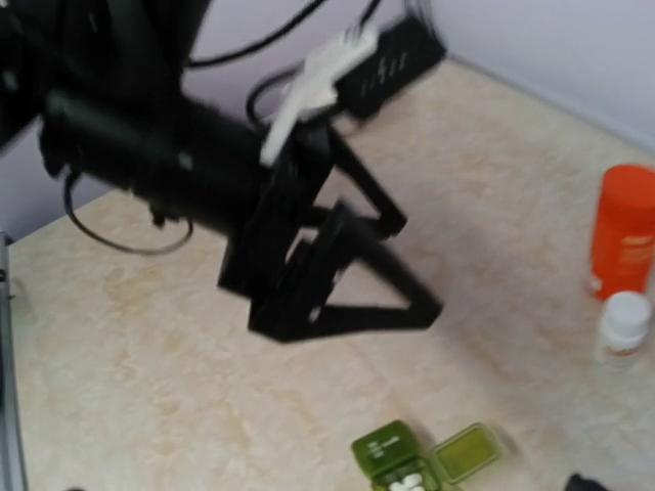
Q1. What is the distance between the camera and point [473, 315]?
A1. 42 cm

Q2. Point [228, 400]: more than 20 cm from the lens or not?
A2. yes

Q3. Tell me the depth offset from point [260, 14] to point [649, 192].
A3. -39 cm

